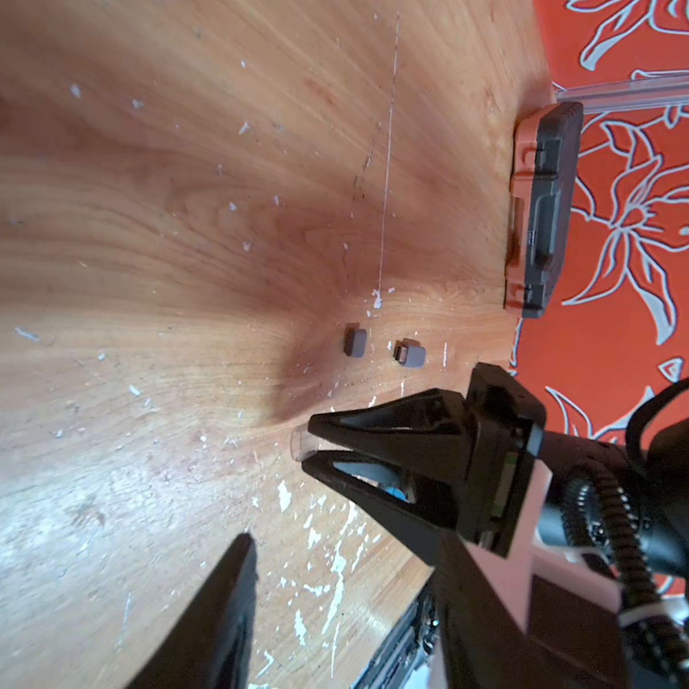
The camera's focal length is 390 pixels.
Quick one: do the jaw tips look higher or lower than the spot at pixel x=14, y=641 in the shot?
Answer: Higher
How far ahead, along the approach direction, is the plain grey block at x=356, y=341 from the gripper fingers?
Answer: Approximately 6.4in
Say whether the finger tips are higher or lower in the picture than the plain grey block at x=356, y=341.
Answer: Lower
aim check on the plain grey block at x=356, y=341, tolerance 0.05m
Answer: Yes
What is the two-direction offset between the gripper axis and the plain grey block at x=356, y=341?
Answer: Right 0.3in, down 1.2in
